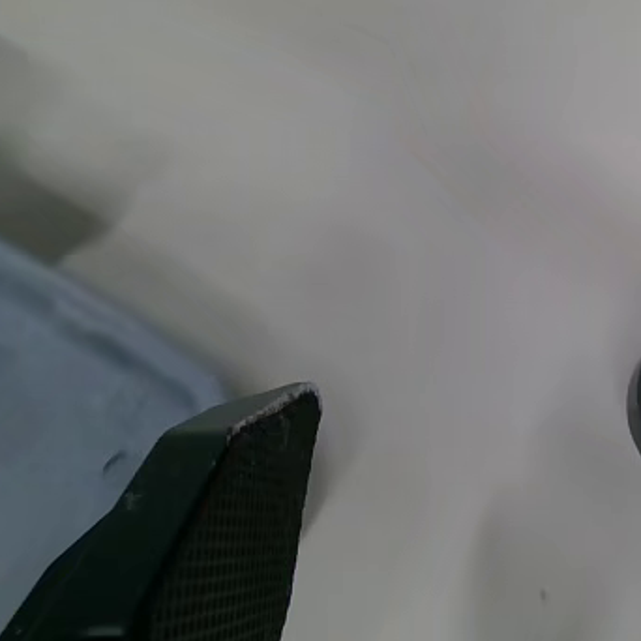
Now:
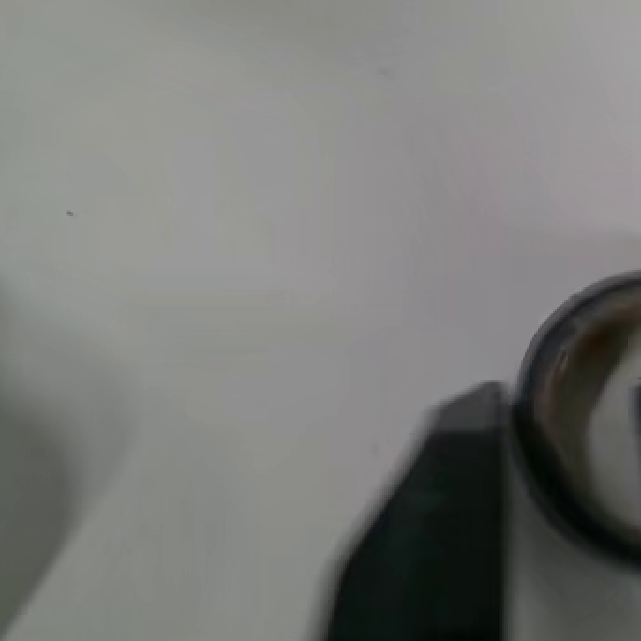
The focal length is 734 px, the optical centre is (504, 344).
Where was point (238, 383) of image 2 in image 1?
[442, 394]
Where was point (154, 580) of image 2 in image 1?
[393, 524]
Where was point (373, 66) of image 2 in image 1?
[520, 170]
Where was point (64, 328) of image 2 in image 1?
[325, 356]
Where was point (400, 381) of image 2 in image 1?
[550, 394]
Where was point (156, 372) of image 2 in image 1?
[387, 386]
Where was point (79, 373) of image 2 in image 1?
[337, 386]
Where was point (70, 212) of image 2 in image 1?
[321, 276]
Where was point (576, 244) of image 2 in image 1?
out of view
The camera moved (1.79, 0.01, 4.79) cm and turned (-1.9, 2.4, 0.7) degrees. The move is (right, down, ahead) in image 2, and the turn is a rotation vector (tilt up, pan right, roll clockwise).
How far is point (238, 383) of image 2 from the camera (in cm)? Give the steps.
Match in image 1: (442, 394)
Lens distortion: small
With the camera's turn undone = (442, 394) rotated by (1.9, -2.4, -0.7) degrees = (412, 371)
Disparity in x = 412 − 238 = 174 px
Pixels from centre = 412 − 504 = -92 px
Depth = (focal length × move right − pixels from centre × move ahead) / disparity = (734 × 1.79 − (-92) × 4.79) / 174 = (1313.86 − (-440.68)) / 174 = 1754.54 / 174 = 10.1 cm
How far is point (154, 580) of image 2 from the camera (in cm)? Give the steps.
Match in image 1: (393, 524)
Lens distortion: small
With the camera's turn undone = (393, 524) rotated by (1.9, -2.4, -0.7) degrees = (364, 501)
Disparity in x = 364 − 154 = 210 px
Pixels from centre = 364 − 504 = -140 px
Depth = (focal length × move right − pixels from centre × move ahead) / disparity = (734 × 1.79 − (-140) × 4.79) / 210 = (1313.86 − (-670.6)) / 210 = 1984.46 / 210 = 9.4 cm
